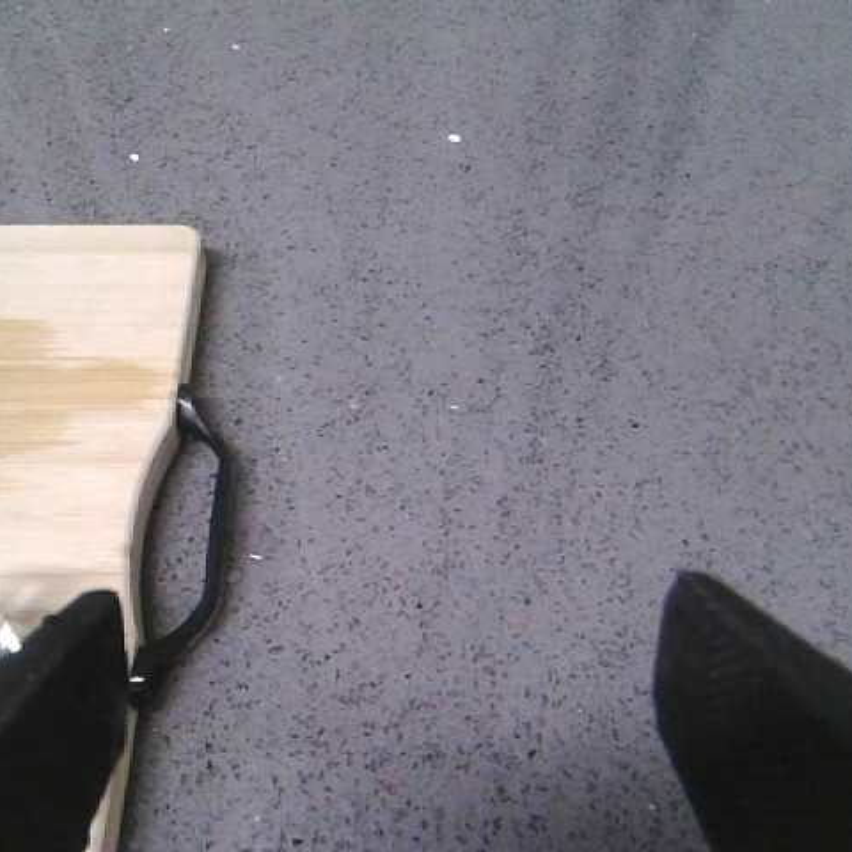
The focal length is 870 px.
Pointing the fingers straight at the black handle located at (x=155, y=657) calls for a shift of 7 cm to the left and 9 cm down.
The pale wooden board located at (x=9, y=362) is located 25 cm from the end effector's fingertips.
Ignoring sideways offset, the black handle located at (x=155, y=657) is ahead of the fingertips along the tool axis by 12 cm.
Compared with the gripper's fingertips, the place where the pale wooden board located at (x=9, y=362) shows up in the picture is higher.
